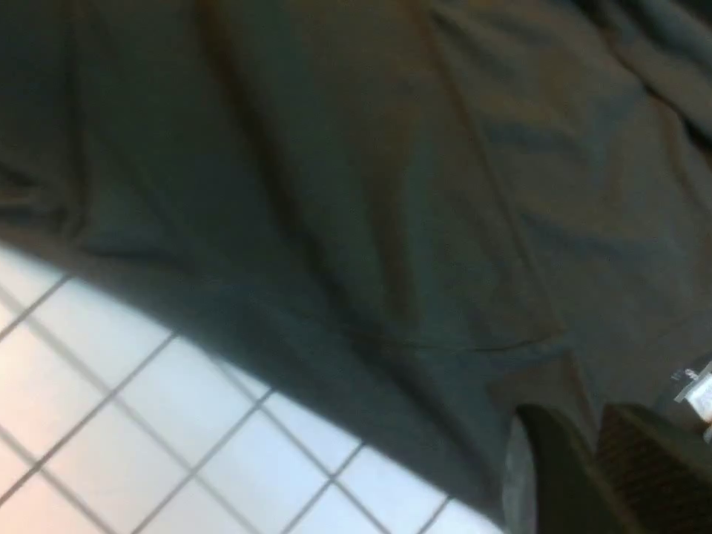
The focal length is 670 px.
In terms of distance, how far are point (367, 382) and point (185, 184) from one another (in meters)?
0.12

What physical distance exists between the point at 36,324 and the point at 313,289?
0.389 ft

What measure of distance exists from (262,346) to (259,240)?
1.89 inches

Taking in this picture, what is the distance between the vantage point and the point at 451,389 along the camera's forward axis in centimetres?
32.0

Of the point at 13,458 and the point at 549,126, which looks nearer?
the point at 13,458

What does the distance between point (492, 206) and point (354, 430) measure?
0.13m

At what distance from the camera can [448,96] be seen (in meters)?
0.34

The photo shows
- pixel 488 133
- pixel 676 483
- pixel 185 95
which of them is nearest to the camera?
pixel 676 483

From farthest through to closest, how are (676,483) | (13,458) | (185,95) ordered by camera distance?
(185,95)
(13,458)
(676,483)

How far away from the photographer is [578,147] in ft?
1.16

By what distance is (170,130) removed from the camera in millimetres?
299

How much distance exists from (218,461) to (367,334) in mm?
87

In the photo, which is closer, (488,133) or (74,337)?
(74,337)

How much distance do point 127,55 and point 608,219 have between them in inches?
9.79

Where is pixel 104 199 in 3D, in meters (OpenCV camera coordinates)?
(-0.108, -0.029, 0.286)

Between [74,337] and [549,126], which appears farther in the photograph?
[549,126]

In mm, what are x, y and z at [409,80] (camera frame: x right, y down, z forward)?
(26, -92, 333)

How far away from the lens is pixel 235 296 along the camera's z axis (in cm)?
29.8

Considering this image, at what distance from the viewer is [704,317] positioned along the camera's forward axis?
0.36m

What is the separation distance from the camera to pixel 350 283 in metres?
0.31

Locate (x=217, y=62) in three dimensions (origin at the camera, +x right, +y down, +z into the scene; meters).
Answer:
(-0.063, -0.093, 0.309)

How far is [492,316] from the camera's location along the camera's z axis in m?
0.33

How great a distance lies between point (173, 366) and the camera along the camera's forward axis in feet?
0.96
